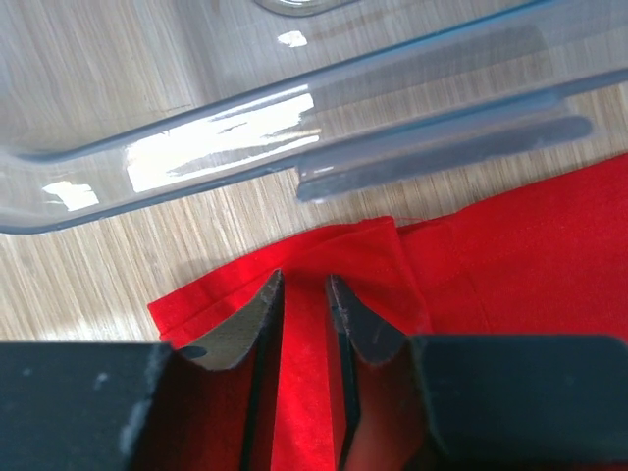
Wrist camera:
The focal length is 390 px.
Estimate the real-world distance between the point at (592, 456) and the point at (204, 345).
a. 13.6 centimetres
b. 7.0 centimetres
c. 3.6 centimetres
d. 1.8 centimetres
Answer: b. 7.0 centimetres
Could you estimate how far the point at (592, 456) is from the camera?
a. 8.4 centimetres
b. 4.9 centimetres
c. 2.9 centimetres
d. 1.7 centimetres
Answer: c. 2.9 centimetres
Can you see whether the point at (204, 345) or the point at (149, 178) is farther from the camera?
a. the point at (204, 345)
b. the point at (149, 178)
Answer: b. the point at (149, 178)
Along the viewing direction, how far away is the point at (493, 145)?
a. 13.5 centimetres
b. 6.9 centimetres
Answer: a. 13.5 centimetres
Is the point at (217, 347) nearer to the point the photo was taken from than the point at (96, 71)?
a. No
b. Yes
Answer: b. Yes
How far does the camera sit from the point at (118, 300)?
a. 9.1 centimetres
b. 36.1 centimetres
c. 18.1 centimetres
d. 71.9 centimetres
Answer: c. 18.1 centimetres
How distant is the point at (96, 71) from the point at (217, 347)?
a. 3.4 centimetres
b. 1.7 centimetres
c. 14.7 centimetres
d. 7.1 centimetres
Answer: c. 14.7 centimetres
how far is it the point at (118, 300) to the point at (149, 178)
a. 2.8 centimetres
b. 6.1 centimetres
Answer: b. 6.1 centimetres
